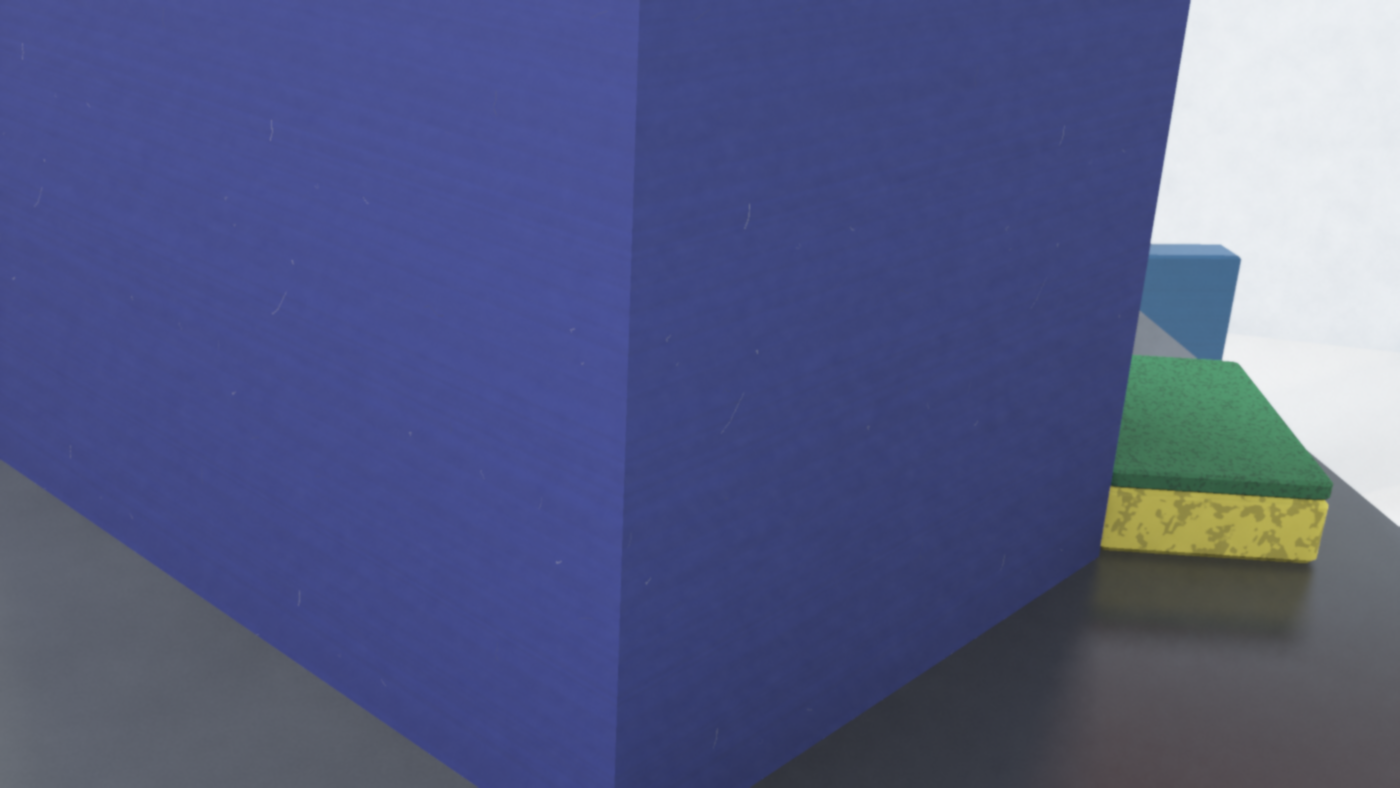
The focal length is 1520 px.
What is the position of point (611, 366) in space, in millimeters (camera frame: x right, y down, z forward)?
(-16, -5, 266)

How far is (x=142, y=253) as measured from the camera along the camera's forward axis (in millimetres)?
372

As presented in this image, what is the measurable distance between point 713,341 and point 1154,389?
263 millimetres

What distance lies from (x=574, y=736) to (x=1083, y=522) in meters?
0.187

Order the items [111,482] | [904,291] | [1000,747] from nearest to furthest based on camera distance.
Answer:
[904,291]
[1000,747]
[111,482]

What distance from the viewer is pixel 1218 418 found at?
1.561 feet

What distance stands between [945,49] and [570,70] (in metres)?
0.091

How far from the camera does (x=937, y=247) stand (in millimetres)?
327

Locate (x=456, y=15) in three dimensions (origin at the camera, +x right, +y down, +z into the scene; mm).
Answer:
(-43, -67, 270)

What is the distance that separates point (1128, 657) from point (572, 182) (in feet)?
0.703

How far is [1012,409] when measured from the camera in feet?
1.232

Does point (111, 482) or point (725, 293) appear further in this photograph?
point (111, 482)

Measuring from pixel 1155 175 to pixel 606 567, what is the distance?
7.92 inches

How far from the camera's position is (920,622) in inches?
14.64

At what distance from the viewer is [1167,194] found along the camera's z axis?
10.163 feet

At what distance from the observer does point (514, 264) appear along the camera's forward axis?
0.277 meters

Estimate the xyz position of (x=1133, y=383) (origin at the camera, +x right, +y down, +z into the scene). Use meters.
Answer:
(0.143, -0.003, 0.501)

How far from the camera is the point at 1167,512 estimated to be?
440 millimetres

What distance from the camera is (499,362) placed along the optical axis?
0.941 ft

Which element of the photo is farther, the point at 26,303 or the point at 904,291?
the point at 26,303

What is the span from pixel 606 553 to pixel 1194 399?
0.907 ft

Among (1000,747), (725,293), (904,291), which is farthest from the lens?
(1000,747)

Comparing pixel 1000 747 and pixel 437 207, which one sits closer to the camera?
pixel 437 207
